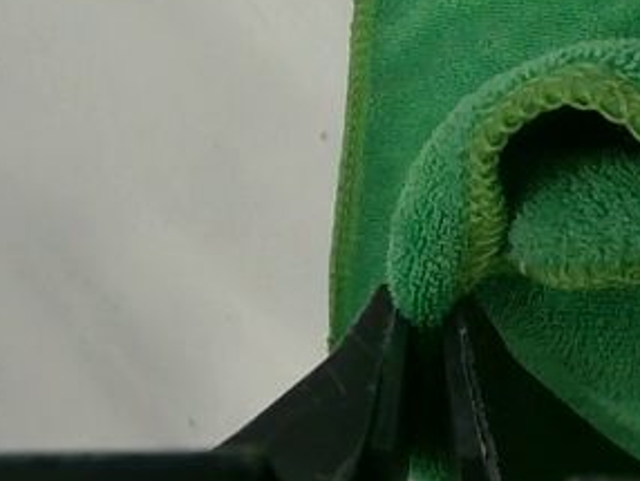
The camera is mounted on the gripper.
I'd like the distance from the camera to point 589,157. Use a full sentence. The estimated depth of point 589,157 from the camera is 12.9 cm.
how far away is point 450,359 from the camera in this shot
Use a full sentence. From the viewpoint of this photo, point 450,359 is 10.8 cm away.
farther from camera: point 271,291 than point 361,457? Yes
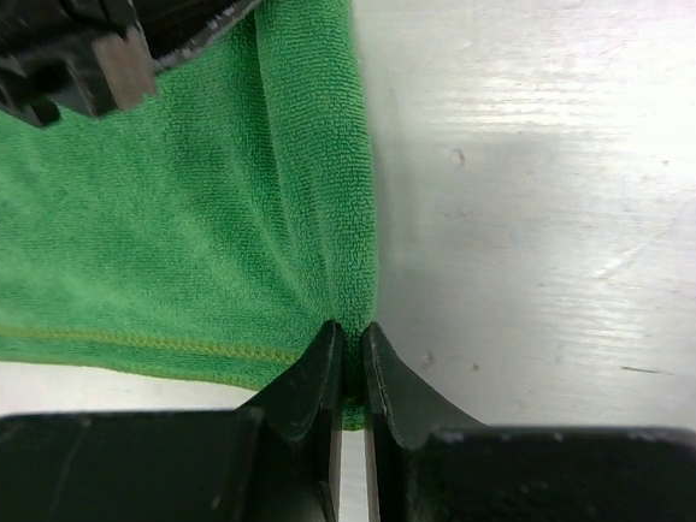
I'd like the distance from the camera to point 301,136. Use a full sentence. The estimated depth of point 301,136 from the camera is 13.7 cm.
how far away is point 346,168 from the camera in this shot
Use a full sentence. From the viewpoint of this photo, point 346,168 is 13.4 cm away.
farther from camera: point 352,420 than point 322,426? Yes
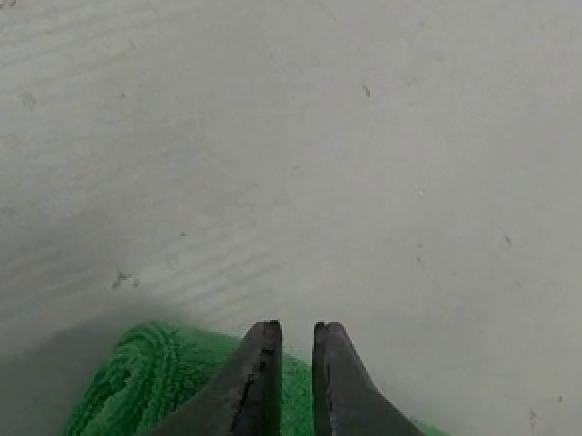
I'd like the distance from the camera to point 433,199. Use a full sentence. The estimated depth of point 433,199 from the camera is 23.7 cm.
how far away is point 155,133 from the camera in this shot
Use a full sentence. From the viewpoint of this photo, point 155,133 is 18.7 cm away.
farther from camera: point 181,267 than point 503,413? No
